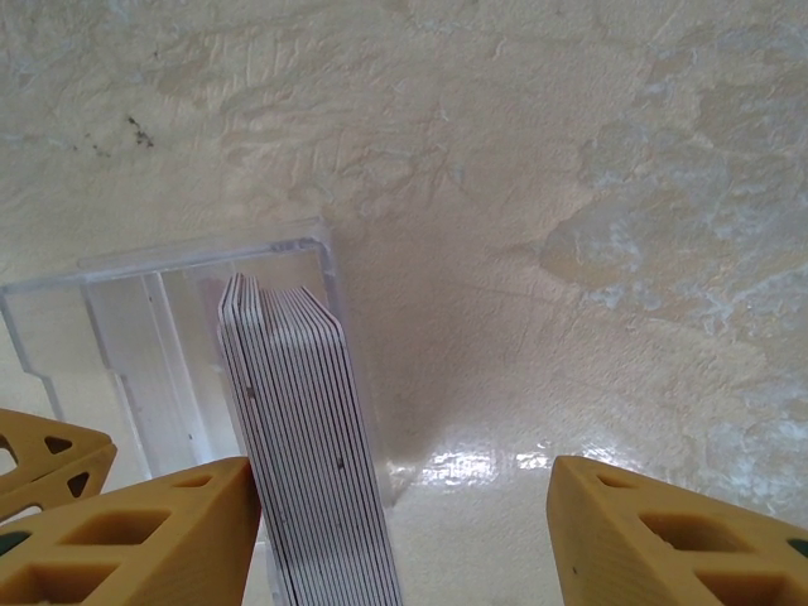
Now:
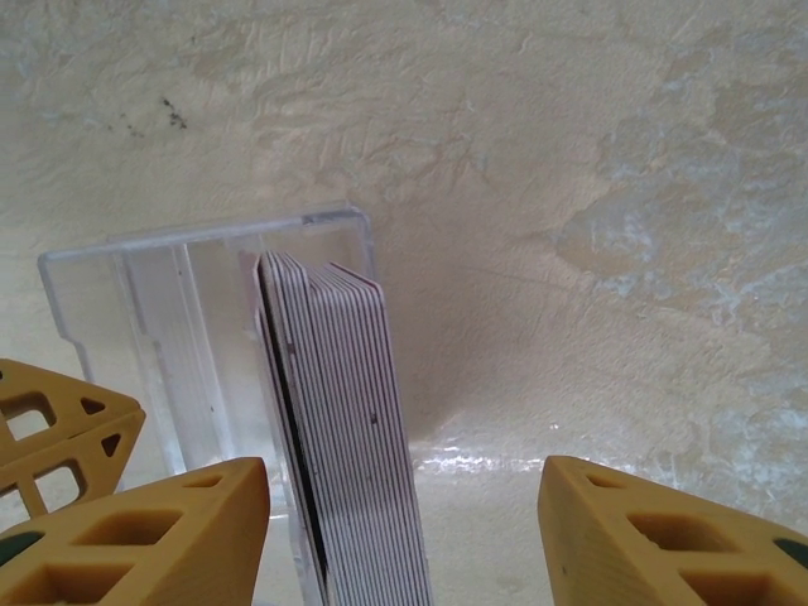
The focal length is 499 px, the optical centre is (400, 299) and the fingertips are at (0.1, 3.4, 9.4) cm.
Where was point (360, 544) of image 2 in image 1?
[332, 592]
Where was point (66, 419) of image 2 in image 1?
[28, 462]
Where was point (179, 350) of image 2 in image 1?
[152, 378]
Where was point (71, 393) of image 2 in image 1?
[34, 432]
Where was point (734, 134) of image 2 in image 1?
[720, 137]
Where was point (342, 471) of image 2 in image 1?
[310, 519]
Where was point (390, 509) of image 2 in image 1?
[363, 556]
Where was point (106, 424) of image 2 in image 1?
[73, 463]
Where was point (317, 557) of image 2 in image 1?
[293, 601]
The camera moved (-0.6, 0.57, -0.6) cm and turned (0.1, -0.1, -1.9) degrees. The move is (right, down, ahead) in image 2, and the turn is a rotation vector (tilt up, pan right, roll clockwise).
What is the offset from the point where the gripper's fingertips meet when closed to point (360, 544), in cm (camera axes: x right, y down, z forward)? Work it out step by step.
Match in image 1: (332, 592)
Lens distortion: small
With the camera's turn undone = (332, 592) rotated by (-0.1, 0.1, 1.9) degrees = (323, 591)
Disparity in y = 591 - 544 = 47 px
Pixels from centre = 591 - 299 = 292 px
Depth = (focal length · move down - pixels from centre · move ahead) / disparity = (499 · 0.57 - 292 · (-0.6)) / 47 = (284.43 - (-175.2)) / 47 = 459.63 / 47 = 9.8 cm
Right of the camera = (x - centre x) · depth / focal length = (360 - 400) · 9.8 / 499 = -0.8 cm
Down from the camera = (y - centre y) · depth / focal length = (544 - 299) · 9.8 / 499 = 4.8 cm
Offset = (right, down, depth) - fingertips = (-0.8, 4.8, 9.8) - (0.1, 3.4, 9.4) = (-0.9, 1.4, 0.4) cm
Would the fingertips close on that exact spot? maybe
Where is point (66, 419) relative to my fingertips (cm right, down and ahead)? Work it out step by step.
Match in image 1: (28, 462)
Lens distortion: small
With the camera's turn undone = (28, 462) rotated by (-0.1, 0.1, 1.9) degrees = (24, 450)
Disparity in x = 24 - 66 = -42 px
Pixels from centre = 24 - 400 = -376 px
Depth = (focal length · move right - pixels from centre · move ahead) / disparity = (499 · (-0.6) - (-376) · (-0.6)) / (-42) = (-299.4 - 225.6) / (-42) = -525 / (-42) = 12.5 cm
Right of the camera = (x - centre x) · depth / focal length = (66 - 400) · 12.5 / 499 = -8.4 cm
Down from the camera = (y - centre y) · depth / focal length = (419 - 299) · 12.5 / 499 = 3.0 cm
Offset = (right, down, depth) - fingertips = (-8.4, 3.0, 12.5) - (0.1, 3.4, 9.4) = (-8.5, -0.4, 3.1) cm
Would the fingertips close on that exact spot? no
